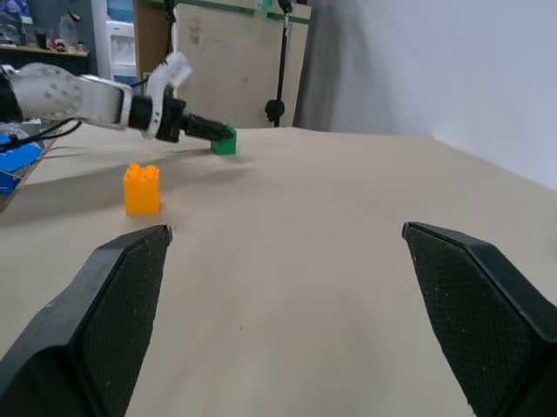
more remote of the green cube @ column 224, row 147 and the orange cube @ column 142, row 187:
the green cube
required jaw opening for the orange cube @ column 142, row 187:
1.2 inches
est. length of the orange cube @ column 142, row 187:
1.8 inches
